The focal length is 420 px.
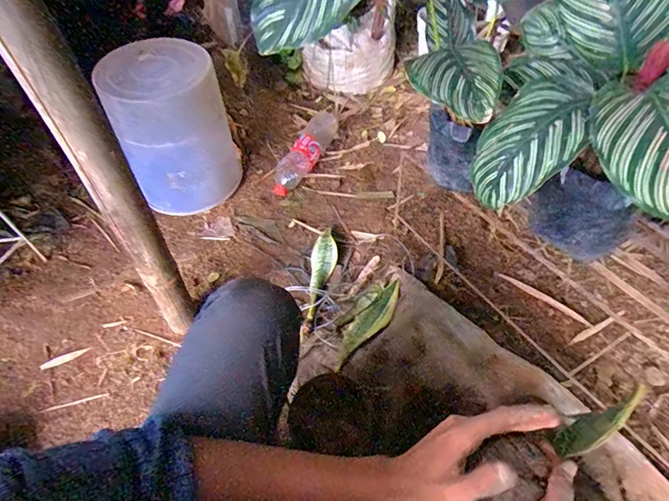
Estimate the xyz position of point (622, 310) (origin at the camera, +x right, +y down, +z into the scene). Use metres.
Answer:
(0.648, 0.135, 0.947)

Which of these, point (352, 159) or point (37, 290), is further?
point (352, 159)

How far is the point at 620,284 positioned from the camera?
0.994 metres

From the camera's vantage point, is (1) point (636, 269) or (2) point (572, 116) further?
(1) point (636, 269)

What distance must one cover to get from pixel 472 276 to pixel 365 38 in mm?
832

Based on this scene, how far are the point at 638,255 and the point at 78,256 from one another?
142.3 centimetres

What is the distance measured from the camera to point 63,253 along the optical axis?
1.113 metres

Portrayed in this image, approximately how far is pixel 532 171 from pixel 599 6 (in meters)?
0.210

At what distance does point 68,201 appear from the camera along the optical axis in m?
1.223

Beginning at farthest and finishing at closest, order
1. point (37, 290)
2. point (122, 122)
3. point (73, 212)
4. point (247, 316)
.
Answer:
point (73, 212) → point (37, 290) → point (122, 122) → point (247, 316)

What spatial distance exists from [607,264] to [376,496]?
3.004 ft

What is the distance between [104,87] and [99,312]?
518 mm

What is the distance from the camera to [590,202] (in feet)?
2.015

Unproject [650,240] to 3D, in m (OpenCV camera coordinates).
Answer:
(0.763, -0.023, 1.014)

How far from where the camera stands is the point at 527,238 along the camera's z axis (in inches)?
41.30

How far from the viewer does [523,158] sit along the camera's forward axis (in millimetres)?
515

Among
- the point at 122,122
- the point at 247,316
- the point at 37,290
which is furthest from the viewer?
the point at 37,290

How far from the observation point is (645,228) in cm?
103.1

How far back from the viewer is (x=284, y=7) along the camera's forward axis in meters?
0.570

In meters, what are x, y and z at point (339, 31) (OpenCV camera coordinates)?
(0.015, -0.660, 1.266)

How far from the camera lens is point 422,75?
57.5 cm

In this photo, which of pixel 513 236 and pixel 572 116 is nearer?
pixel 572 116

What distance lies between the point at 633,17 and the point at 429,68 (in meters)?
0.234
